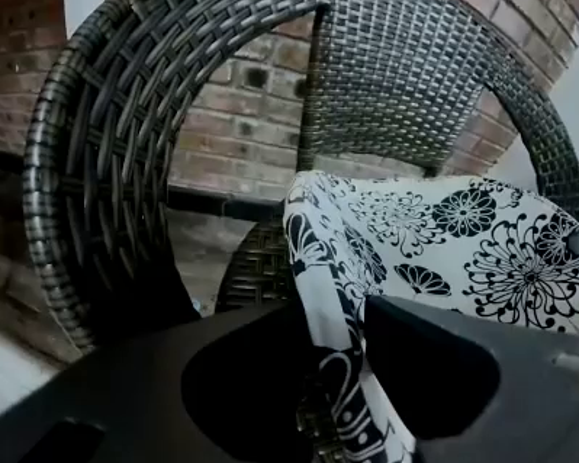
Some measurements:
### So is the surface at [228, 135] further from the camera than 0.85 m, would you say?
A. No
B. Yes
A. No

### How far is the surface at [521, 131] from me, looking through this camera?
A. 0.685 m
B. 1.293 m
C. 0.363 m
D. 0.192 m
D. 0.192 m

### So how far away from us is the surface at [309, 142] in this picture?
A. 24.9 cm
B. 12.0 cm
A. 24.9 cm

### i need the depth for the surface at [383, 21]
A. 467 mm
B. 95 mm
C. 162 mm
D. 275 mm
C. 162 mm

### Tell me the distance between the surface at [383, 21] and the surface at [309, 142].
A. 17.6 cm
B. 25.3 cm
A. 17.6 cm

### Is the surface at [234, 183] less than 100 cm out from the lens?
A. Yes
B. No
A. Yes

